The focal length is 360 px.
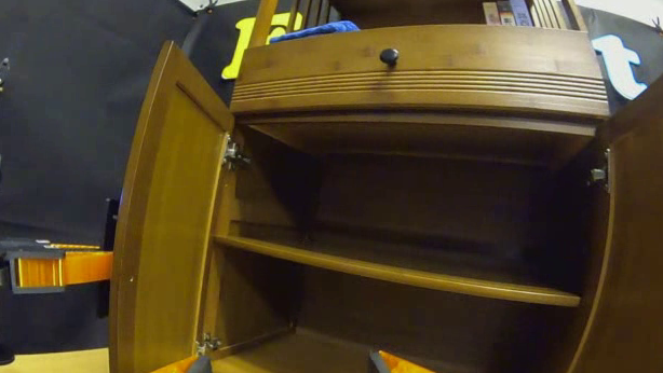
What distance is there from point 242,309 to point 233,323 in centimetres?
3.6

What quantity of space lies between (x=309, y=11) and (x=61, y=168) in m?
0.85

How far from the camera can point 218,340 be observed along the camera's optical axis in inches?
21.06

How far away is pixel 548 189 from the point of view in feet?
2.08

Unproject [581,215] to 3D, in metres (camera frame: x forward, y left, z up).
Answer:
(0.378, -0.342, -0.037)

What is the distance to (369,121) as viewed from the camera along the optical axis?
1.501ft

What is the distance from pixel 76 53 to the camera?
30.26 inches

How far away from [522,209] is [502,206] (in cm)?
4.5

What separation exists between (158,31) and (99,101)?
429 mm

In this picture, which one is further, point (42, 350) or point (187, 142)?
point (42, 350)

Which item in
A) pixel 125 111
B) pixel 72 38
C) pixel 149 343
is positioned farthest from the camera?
pixel 125 111

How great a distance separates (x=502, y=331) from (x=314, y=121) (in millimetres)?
626

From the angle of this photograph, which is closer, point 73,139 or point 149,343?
point 149,343

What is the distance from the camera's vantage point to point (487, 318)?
64.6 centimetres

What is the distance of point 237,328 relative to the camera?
0.58 meters

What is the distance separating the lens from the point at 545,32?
361 mm

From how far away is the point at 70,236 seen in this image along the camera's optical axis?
78.0cm

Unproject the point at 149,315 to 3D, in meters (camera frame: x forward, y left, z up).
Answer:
(0.354, 0.222, -0.181)

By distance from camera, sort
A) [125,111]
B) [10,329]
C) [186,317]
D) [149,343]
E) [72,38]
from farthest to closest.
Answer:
[125,111]
[72,38]
[10,329]
[186,317]
[149,343]

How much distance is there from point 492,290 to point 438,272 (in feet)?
0.34

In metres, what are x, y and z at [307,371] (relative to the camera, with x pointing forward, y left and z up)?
(0.583, 0.038, -0.409)

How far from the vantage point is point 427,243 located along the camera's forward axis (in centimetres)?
71.1

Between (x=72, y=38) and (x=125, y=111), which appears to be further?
(x=125, y=111)
